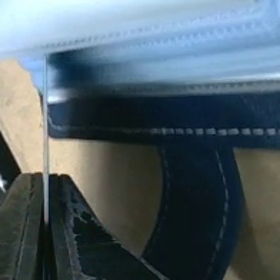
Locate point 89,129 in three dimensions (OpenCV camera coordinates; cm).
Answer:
(-1.3, -0.3, 15.3)

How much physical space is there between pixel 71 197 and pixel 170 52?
33mm

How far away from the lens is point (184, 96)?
0.403 ft

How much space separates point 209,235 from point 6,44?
0.062 meters

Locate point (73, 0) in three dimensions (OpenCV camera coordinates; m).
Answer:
(-0.013, -0.027, 0.119)

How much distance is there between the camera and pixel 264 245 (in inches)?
5.21

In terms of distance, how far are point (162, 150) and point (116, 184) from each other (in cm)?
3.5

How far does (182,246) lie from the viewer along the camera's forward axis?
140 mm

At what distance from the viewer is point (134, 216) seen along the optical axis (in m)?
0.168

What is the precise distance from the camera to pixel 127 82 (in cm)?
13.3

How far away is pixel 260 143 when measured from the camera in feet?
0.369

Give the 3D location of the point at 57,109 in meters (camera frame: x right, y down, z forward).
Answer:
(-0.022, -0.008, 0.161)

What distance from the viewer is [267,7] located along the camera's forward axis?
0.091m

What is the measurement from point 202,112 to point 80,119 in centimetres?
4.3

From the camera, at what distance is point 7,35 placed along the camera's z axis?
0.459 feet

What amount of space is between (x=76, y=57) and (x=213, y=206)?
0.045 m

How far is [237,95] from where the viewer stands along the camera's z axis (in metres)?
0.112
